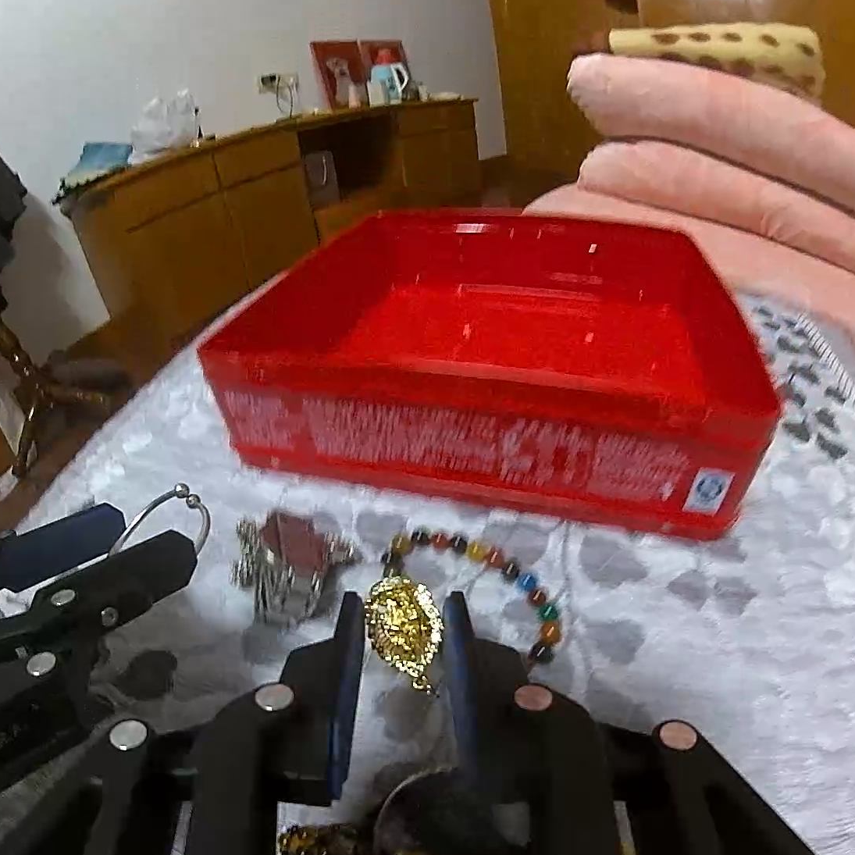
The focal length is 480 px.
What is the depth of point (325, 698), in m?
0.08
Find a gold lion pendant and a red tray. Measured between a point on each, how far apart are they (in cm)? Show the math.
Gold lion pendant: pixel (404, 619), depth ≈ 12.4 cm
Red tray: pixel (607, 393), depth ≈ 14.3 cm
Offset across the image ≈ 9.3 cm
Depth offset = 14.3 - 12.4 = 1.9 cm
Straight-line distance = √(offset across the image² + depth offset²) = √(9.3² + 1.9²) = 9.5 cm
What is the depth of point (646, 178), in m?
0.65
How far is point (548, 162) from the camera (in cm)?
301.9
